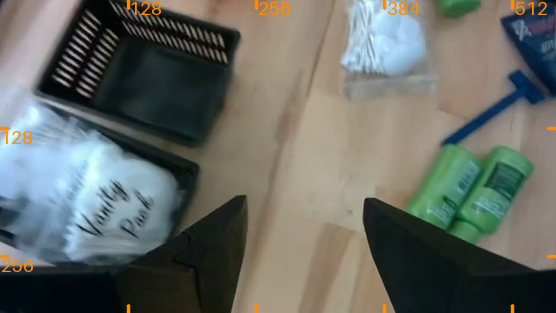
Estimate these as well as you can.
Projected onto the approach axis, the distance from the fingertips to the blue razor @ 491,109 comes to 0.181 meters.
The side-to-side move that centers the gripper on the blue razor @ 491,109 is 0.199 meters right.
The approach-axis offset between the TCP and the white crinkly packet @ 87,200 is 0.084 meters.
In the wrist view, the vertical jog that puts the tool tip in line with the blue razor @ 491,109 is 0.007 meters up.
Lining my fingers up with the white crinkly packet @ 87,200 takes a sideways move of 0.151 meters left.
